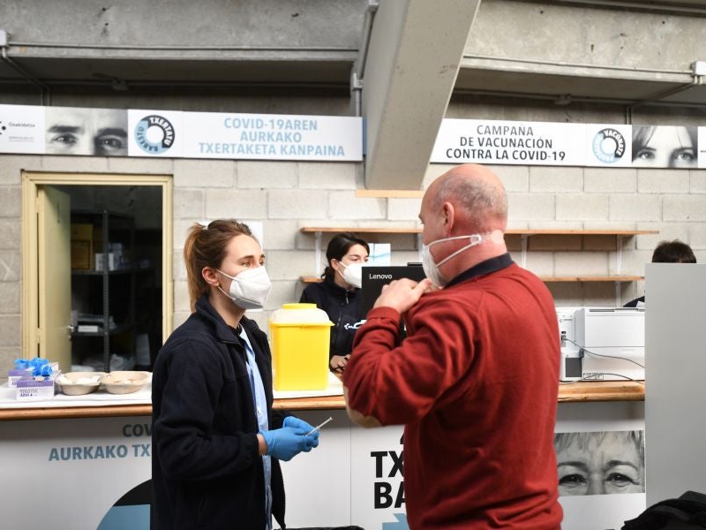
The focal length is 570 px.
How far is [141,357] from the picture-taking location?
4.82 metres

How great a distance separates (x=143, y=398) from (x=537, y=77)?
346 centimetres

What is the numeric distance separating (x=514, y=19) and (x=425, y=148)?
1.30 metres

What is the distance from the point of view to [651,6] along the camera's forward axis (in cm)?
422

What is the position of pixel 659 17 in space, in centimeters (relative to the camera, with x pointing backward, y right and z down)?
(-429, 227, -183)

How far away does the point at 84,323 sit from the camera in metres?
4.29

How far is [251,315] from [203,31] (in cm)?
201

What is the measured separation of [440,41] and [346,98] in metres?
1.60

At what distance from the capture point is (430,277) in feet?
4.30

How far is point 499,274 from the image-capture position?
110 cm

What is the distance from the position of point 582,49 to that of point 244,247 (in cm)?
357

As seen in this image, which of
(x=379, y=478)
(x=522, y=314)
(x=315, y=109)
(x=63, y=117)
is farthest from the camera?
(x=315, y=109)

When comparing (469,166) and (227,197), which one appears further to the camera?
(227,197)

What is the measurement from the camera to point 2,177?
3592 millimetres

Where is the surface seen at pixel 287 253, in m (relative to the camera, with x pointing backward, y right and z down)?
(-3.90, -0.45, -0.08)

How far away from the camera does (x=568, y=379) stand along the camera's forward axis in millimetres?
2422

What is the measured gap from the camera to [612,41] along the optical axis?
4193 mm

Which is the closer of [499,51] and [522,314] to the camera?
[522,314]

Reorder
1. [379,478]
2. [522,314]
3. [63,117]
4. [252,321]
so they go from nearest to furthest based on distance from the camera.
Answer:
[522,314], [252,321], [379,478], [63,117]

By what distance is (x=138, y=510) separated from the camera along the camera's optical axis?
84.5 inches

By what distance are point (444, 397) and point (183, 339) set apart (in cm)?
67

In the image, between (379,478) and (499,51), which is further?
(499,51)

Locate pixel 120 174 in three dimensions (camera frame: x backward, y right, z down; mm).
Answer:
(-3729, -1532, -596)
